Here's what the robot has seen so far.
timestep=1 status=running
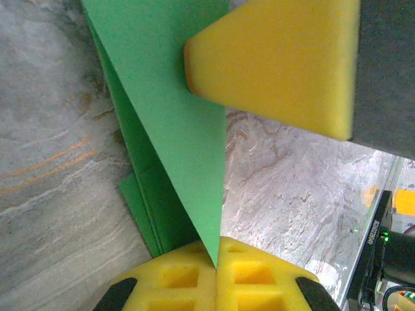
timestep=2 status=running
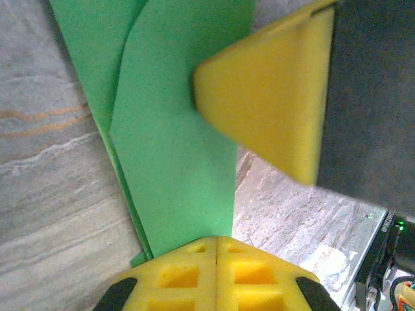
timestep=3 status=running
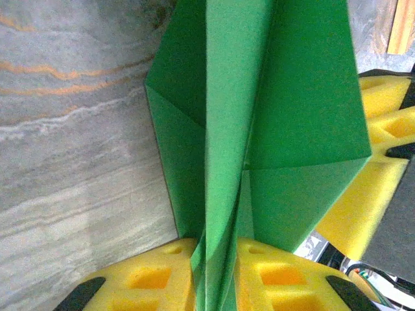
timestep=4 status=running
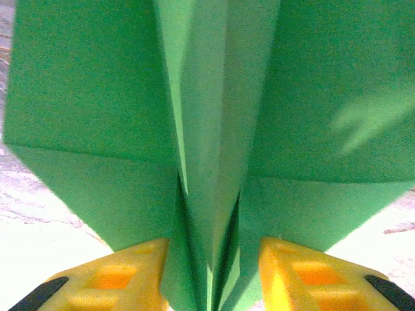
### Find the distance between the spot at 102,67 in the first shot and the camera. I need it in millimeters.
64

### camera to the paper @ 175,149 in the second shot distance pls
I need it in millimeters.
75

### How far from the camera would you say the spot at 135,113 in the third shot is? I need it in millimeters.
62

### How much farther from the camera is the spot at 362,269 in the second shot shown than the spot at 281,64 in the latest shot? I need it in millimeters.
190

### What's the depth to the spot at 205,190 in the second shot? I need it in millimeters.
86

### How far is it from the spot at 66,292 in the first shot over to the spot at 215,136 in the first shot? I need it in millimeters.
59

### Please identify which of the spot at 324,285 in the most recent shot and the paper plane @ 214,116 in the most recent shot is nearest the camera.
spot at 324,285 in the most recent shot

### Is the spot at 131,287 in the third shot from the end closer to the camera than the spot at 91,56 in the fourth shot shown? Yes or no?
Yes.

